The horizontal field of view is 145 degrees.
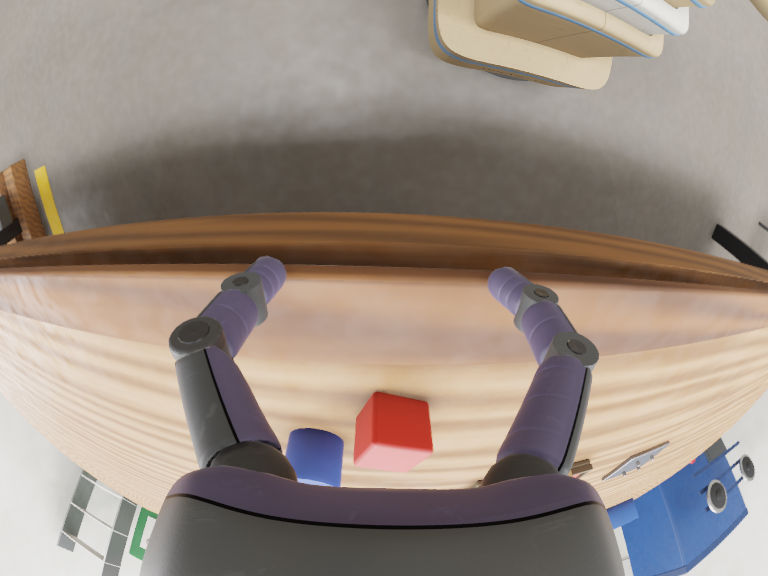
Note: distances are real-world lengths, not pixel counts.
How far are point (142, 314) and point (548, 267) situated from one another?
364 mm

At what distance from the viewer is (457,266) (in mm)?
282

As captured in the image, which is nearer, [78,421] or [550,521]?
[550,521]

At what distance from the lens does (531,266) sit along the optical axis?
0.280 meters

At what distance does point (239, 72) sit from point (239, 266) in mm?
932

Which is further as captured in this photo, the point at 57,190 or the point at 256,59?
the point at 57,190

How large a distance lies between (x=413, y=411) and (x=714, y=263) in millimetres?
602

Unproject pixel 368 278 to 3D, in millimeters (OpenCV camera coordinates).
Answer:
(-8, -5, 153)

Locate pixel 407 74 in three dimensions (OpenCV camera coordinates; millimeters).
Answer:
(69, -626, 733)

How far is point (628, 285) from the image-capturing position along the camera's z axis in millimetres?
157

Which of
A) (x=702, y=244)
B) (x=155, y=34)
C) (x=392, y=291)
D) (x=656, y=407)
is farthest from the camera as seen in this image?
(x=702, y=244)

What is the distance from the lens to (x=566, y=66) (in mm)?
529

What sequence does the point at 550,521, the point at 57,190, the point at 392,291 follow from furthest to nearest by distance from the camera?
1. the point at 57,190
2. the point at 392,291
3. the point at 550,521

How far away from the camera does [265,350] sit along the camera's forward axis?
0.184 m

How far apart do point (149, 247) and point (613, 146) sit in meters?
1.325

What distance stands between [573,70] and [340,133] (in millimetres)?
705

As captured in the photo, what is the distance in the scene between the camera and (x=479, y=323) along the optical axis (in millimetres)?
170

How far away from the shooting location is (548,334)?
0.092 metres

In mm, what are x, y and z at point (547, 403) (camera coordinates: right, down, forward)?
(41, 29, 64)

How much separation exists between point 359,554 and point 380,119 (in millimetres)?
958

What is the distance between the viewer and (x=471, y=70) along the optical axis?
2.348 feet

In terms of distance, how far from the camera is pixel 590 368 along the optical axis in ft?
0.249

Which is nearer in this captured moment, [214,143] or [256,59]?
[256,59]
